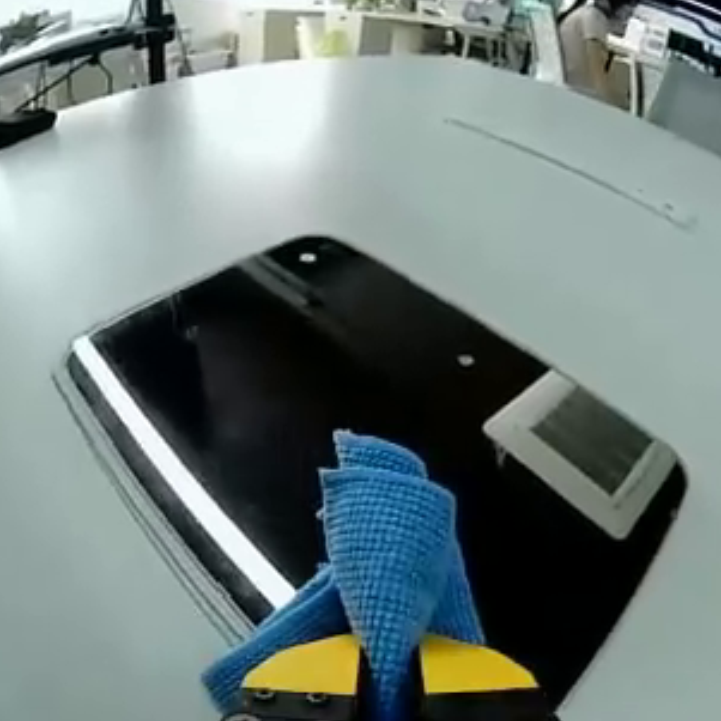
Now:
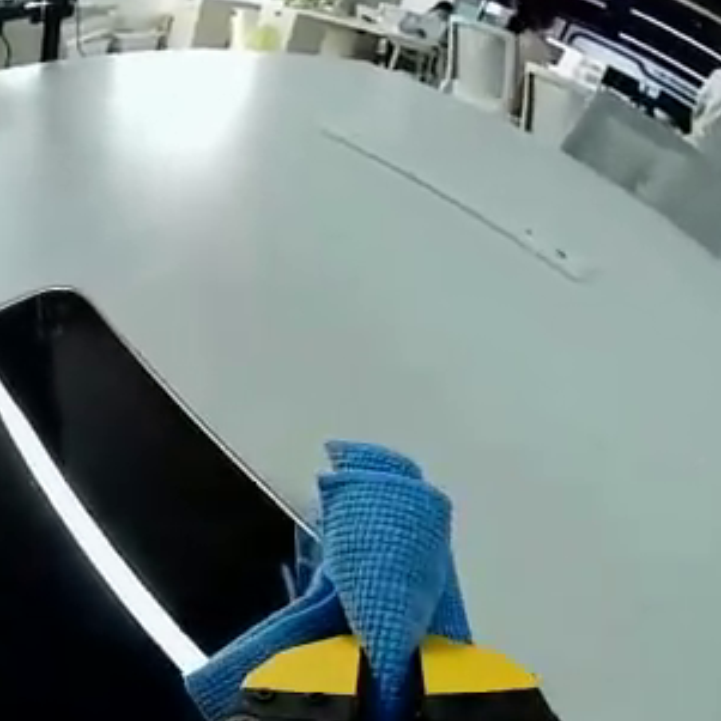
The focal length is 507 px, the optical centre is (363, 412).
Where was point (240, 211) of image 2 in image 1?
[423, 185]
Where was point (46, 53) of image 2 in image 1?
[154, 76]
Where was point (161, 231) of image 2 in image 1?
[370, 200]
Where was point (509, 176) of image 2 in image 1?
[611, 147]
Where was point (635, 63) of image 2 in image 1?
[696, 24]
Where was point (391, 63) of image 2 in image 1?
[463, 53]
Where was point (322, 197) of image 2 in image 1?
[478, 173]
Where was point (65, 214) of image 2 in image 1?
[282, 191]
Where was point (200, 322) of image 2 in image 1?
[432, 257]
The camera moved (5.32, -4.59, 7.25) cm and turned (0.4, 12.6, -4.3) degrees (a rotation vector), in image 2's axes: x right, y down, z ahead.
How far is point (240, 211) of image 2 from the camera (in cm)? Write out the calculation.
Match in image 1: (423, 185)
Lens distortion: too large to triangulate
Depth by eye ≈ 28.0 cm
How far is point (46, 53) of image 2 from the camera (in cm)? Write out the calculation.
Match in image 1: (154, 76)
Lens distortion: too large to triangulate
Depth by eye ≈ 61.3 cm
